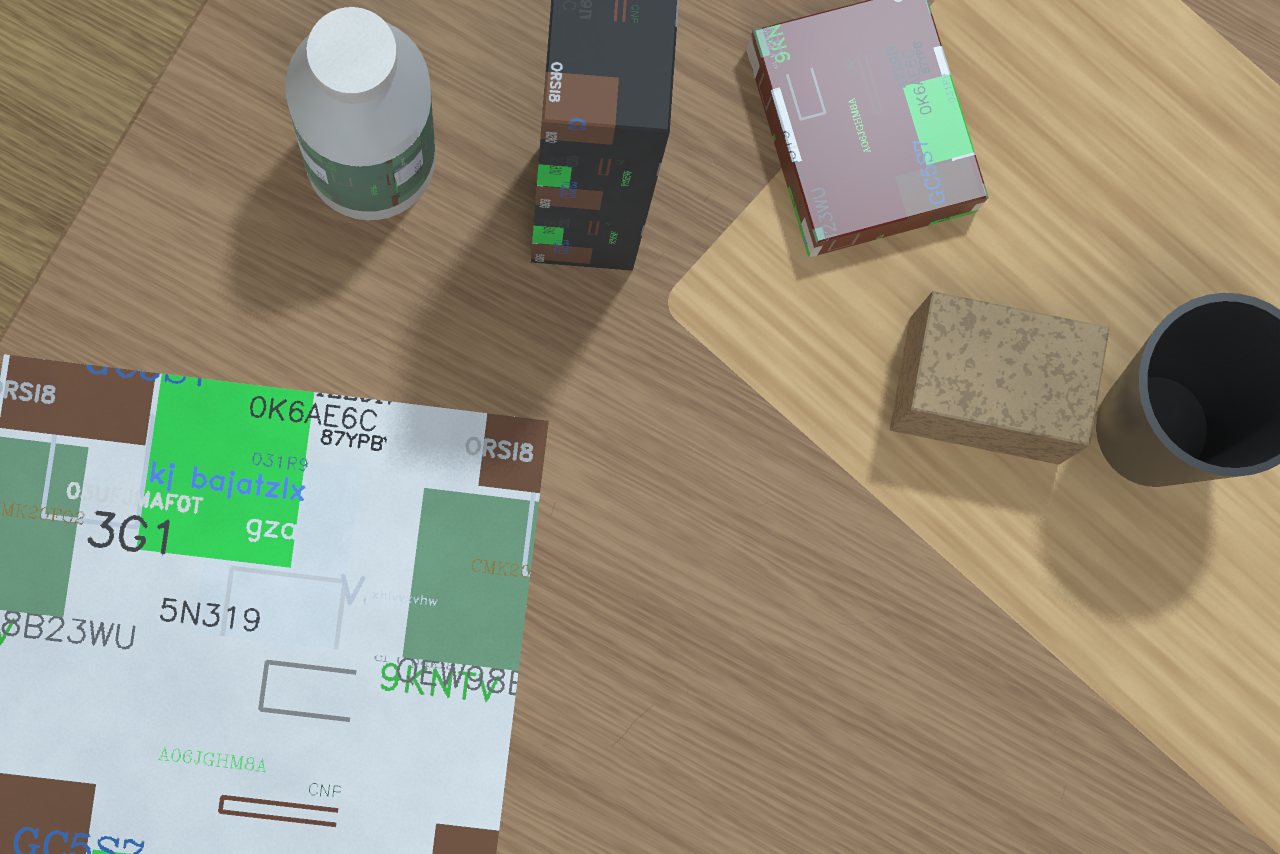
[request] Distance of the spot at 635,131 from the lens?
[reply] roughly 80.9 centimeters
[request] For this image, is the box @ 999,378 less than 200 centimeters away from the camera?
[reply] yes
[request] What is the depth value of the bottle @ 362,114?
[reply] roughly 89.3 centimeters
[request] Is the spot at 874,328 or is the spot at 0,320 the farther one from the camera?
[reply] the spot at 0,320
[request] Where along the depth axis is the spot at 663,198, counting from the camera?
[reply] roughly 101.8 centimeters
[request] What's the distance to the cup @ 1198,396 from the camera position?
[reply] roughly 101.1 centimeters
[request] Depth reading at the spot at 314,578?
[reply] roughly 98.7 centimeters
